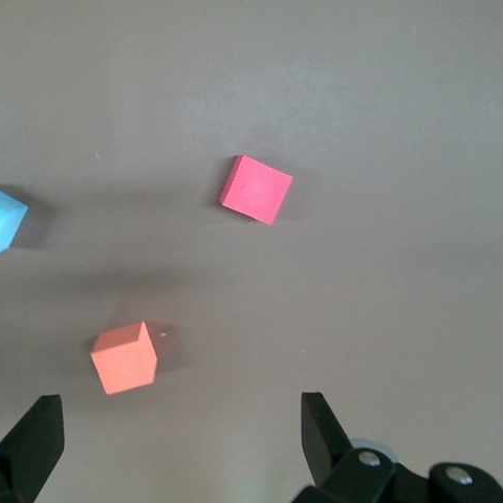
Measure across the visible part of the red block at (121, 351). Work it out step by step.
True size ~ 7.8 cm
Edge pixels: (116, 329), (132, 388)
Apparent size = sqrt((132 - 116)**2 + (388 - 329)**2) = 61 px
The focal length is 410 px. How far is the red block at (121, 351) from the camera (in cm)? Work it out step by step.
Distance = focal length * true size / apparent size = 410 * 7.8 / 61 = 52.4 cm
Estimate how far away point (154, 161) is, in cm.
49.8
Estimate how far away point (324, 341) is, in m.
0.565
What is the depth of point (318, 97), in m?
0.484
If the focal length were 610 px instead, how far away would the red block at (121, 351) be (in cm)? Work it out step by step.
Distance = focal length * true size / apparent size = 610 * 7.8 / 61 = 78.0 cm
